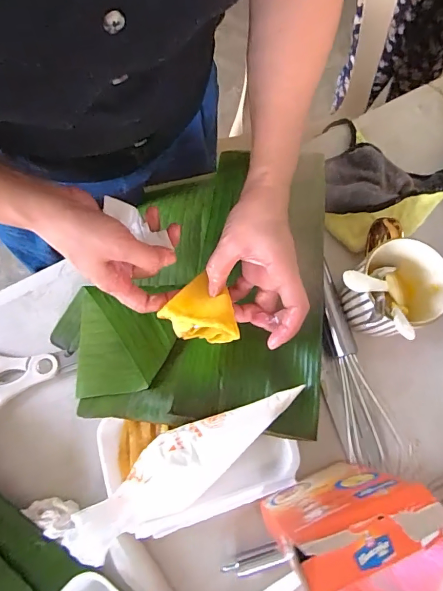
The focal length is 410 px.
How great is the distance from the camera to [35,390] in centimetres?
40.4

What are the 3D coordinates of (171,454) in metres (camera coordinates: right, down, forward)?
(-0.043, 0.138, 0.352)

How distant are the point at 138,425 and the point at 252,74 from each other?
13.70 inches

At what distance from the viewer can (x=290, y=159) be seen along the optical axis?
36.6 cm

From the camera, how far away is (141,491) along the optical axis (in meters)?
0.355

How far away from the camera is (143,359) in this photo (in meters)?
0.408

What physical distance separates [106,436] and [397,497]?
255mm

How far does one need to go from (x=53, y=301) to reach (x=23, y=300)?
33mm

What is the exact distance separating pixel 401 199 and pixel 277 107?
197 millimetres

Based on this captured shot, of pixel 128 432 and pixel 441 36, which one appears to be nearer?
pixel 128 432

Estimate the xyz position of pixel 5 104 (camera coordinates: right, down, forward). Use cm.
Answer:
(-13.8, -12.2, 25.9)

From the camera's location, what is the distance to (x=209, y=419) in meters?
0.378

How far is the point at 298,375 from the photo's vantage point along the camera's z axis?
0.409 metres

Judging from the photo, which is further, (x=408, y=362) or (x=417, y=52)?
(x=417, y=52)

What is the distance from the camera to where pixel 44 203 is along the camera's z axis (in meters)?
0.309

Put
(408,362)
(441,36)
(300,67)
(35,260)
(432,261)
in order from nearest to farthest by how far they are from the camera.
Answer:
1. (300,67)
2. (432,261)
3. (408,362)
4. (35,260)
5. (441,36)

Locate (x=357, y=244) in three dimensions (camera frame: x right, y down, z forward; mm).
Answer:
(156, -58, 466)

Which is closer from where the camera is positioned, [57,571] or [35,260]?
[57,571]

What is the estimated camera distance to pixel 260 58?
0.355 meters

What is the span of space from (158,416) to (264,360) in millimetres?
118

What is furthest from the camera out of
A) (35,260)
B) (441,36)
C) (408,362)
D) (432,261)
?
(441,36)

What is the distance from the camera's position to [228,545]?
0.383 meters

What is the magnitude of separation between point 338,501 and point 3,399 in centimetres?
32.1
